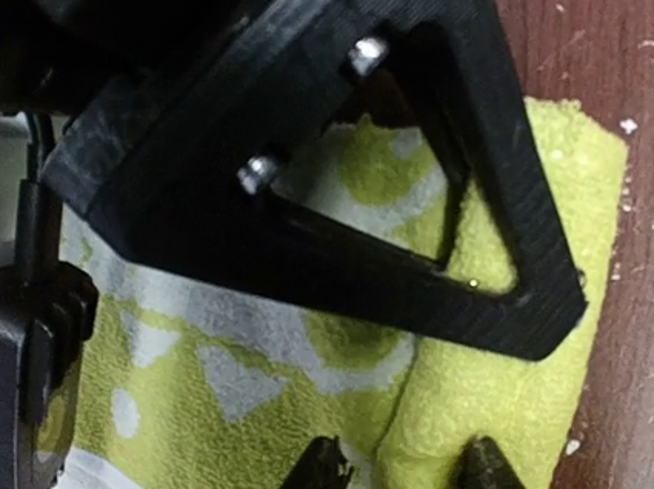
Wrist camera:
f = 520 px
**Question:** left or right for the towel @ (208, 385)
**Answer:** Aligning the TCP with the towel @ (208, 385) requires a shift to the left.

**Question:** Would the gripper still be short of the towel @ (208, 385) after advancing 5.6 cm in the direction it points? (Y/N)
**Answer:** N.

